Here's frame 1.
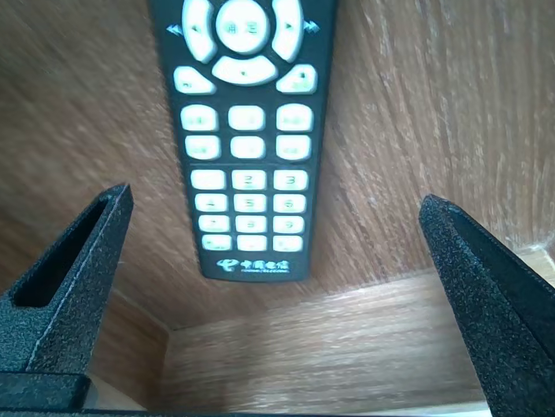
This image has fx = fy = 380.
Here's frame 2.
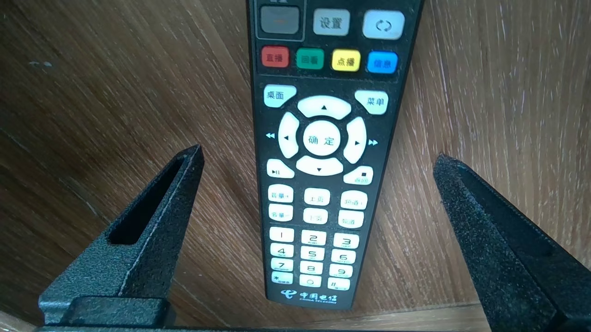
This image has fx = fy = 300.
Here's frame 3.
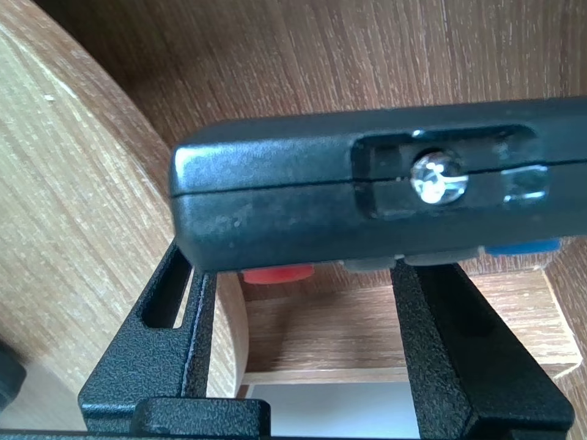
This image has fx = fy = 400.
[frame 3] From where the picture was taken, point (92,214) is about 15.8 cm away.
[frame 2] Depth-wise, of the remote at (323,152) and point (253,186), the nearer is the remote at (323,152).
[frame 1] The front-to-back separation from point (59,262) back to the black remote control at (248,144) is 4.6 cm.
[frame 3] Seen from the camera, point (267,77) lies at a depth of 21.1 cm.
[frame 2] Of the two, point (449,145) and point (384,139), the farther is point (449,145).
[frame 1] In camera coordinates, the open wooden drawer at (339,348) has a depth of 20.1 cm.
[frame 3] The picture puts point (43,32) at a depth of 12.4 cm.
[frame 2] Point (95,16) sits 10.9 cm from the camera.
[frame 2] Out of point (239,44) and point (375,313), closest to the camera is point (239,44).
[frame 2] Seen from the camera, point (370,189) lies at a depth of 12.0 cm.
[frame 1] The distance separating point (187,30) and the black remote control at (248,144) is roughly 4.0 cm.
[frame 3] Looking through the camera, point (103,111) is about 13.0 cm away.
